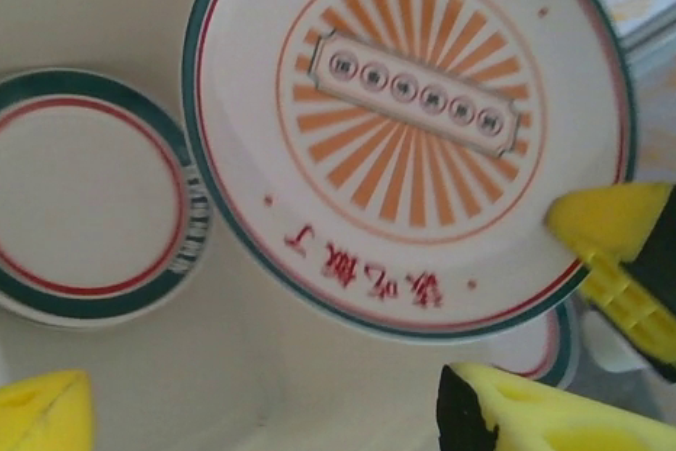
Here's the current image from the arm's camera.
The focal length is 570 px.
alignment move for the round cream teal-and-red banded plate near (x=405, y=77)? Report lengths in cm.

Needs 5.3 cm right and 1.4 cm up to point at the round cream teal-and-red banded plate near (x=405, y=77).

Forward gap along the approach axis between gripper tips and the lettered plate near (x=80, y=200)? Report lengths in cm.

Approximately 26.8 cm.

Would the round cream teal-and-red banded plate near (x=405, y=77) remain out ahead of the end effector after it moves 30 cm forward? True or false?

False.

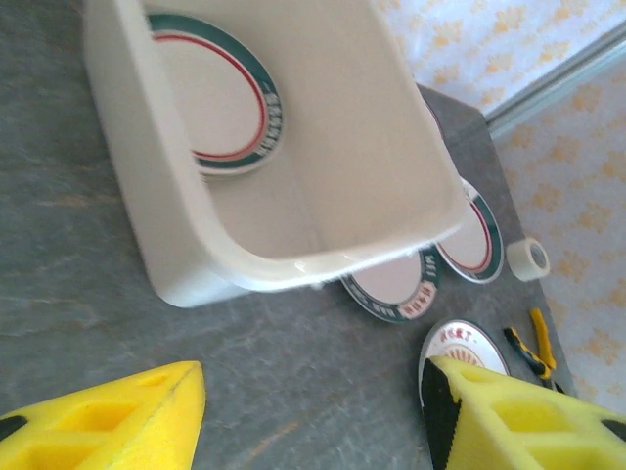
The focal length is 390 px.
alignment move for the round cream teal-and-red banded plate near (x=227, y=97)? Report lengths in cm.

Needs 9.2 cm left and 2.7 cm up to point at the round cream teal-and-red banded plate near (x=227, y=97).

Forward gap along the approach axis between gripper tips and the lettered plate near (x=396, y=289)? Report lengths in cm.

Approximately 33.0 cm.

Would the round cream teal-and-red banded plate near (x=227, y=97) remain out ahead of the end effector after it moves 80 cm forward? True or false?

False.

